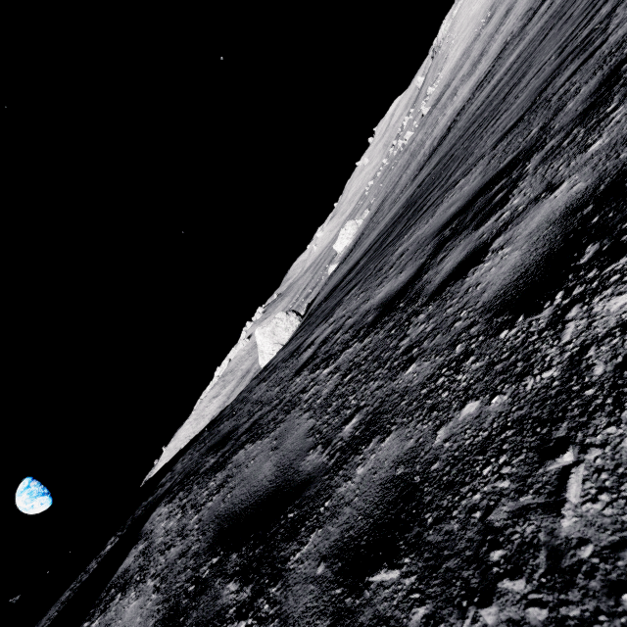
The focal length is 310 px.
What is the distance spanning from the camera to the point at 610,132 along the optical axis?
1.99 meters

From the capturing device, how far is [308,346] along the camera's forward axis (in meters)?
6.34

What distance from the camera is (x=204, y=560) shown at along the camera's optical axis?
94.5 inches

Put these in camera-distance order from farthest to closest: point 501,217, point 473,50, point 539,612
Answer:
point 473,50, point 501,217, point 539,612

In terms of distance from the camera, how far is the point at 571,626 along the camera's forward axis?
592 millimetres

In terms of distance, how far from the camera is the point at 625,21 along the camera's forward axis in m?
3.81

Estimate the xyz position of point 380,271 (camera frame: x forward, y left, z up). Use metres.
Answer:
(5.65, -1.21, 0.75)

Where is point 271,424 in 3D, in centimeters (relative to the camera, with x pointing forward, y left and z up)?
(402, 53, -142)

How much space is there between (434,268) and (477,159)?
163 inches

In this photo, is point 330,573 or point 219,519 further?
point 219,519

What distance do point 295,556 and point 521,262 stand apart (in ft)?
6.42

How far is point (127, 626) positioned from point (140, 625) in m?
0.30

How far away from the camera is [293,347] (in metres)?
8.96

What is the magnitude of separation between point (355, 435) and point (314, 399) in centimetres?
145

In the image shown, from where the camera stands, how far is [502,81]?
48.5ft

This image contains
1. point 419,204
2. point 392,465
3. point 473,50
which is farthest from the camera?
point 473,50

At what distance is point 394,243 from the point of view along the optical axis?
7.20 metres

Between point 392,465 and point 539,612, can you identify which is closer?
point 539,612

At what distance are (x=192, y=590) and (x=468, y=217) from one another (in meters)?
4.19

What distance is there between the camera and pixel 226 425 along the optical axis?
23.6 feet

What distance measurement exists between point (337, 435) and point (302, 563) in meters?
0.89

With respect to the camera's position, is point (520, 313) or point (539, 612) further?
point (520, 313)

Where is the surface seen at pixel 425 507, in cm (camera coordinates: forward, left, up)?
(109, -39, -68)
